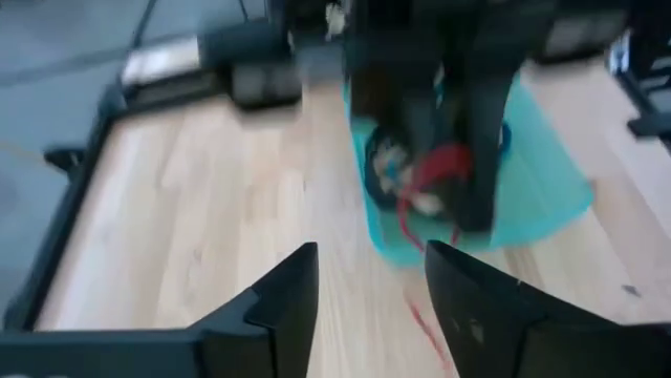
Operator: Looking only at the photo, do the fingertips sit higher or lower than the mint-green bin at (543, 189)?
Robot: The fingertips are lower in the photo.
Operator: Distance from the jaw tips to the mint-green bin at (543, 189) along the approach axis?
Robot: 23.4 centimeters ahead.
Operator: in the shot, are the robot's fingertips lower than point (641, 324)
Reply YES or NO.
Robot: NO.
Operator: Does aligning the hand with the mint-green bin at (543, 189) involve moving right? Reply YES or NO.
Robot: YES.
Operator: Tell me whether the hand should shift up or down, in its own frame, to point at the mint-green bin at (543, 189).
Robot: You'd move down.
